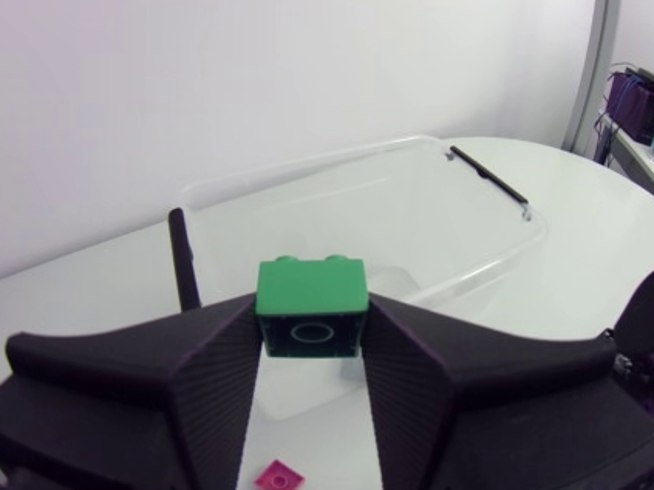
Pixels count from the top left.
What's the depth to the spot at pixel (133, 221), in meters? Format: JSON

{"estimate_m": 0.514}

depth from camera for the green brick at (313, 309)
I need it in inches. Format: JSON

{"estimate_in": 3.9}

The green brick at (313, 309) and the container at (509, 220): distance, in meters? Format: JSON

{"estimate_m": 0.259}

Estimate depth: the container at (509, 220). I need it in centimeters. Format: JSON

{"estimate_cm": 28.9}

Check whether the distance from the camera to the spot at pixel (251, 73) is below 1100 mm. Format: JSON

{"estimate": true}

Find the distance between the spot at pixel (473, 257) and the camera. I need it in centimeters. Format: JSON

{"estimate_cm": 34.2}

